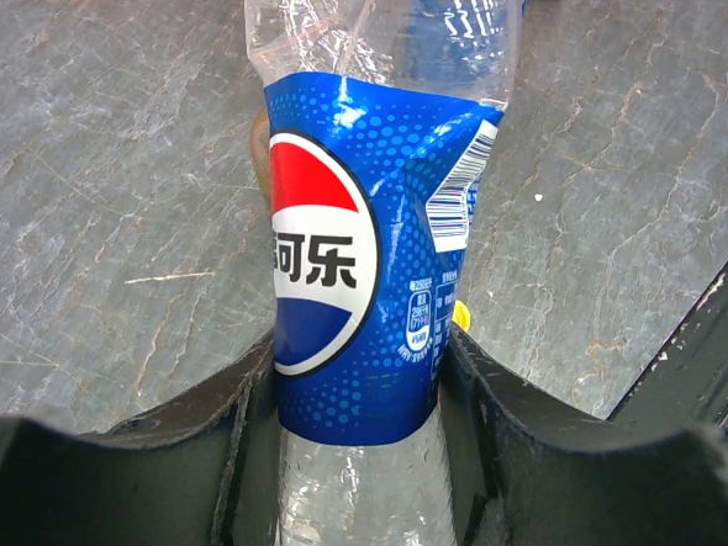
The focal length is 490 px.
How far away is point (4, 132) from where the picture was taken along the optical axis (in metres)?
0.416

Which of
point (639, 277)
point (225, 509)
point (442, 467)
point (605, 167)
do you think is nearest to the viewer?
point (225, 509)

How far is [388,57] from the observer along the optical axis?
3.81 inches

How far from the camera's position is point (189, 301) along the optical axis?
0.372 m

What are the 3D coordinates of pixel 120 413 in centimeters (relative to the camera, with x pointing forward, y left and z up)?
(34.5, 17.3, -10.0)

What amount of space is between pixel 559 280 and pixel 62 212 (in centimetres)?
40.5

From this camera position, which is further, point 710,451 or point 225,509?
point 225,509

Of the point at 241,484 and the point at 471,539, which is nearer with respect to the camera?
the point at 241,484

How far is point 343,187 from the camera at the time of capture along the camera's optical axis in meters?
0.096

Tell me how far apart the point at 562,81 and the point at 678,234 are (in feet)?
0.571

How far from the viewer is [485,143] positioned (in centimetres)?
10.5

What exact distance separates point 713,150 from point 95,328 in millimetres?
544

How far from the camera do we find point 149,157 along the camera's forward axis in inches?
16.20

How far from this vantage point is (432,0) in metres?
0.094

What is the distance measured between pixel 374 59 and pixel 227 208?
1.054 feet

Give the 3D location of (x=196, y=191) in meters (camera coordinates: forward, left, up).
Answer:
(0.402, 0.138, 0.067)

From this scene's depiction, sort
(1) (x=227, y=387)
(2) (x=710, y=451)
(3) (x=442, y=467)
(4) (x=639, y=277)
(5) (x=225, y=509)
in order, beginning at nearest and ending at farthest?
(2) (x=710, y=451) → (5) (x=225, y=509) → (1) (x=227, y=387) → (3) (x=442, y=467) → (4) (x=639, y=277)

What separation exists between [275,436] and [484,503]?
48 mm

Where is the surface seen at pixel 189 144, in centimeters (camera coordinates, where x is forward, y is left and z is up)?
(41.6, 15.0, 11.0)

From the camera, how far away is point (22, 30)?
1.479 feet

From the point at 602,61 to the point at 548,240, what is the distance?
0.669ft

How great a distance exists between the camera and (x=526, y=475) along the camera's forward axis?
2.73 inches
